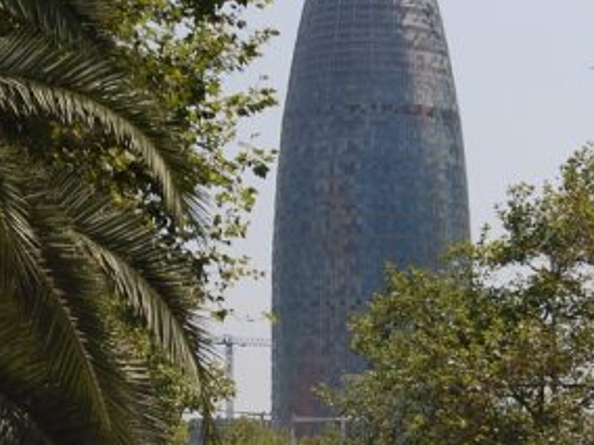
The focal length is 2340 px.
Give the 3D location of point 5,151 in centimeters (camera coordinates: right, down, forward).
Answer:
(-122, -30, 987)

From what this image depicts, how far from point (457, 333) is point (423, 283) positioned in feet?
13.2

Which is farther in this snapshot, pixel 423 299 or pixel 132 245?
pixel 423 299

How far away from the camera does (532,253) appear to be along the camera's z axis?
40.9 metres

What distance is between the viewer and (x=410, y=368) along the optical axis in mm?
41242

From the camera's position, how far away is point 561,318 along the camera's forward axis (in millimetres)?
39083

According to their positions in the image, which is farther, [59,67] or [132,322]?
[132,322]

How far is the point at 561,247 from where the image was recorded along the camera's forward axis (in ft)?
116

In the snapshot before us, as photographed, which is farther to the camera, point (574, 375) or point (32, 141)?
point (574, 375)

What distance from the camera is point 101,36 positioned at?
39.5 ft

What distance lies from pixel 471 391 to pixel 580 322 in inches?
85.9

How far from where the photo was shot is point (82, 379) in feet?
35.3

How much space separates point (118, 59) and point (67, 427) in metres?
1.93

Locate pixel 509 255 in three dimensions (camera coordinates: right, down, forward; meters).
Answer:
(3.77, 0.60, 41.46)

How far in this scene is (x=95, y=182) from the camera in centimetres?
1632

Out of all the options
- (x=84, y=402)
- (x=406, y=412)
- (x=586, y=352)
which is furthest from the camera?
(x=406, y=412)

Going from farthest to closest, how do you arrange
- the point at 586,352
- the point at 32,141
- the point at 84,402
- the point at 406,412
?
the point at 406,412
the point at 586,352
the point at 32,141
the point at 84,402

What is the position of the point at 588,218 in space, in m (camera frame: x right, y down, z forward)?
(3.85, -0.05, 30.72)

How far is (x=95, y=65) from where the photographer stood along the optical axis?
11.4 m

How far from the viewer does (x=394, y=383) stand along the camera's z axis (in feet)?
140

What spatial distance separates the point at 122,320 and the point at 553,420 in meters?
18.9

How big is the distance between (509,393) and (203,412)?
24770mm

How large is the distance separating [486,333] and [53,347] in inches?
1155
